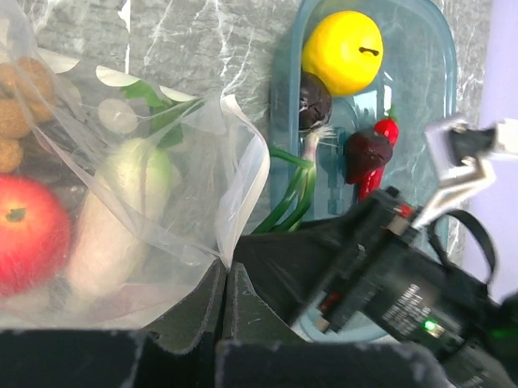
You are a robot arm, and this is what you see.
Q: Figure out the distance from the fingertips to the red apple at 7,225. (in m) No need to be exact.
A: Around 0.17 m.
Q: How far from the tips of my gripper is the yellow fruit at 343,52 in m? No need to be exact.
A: Around 0.29 m.
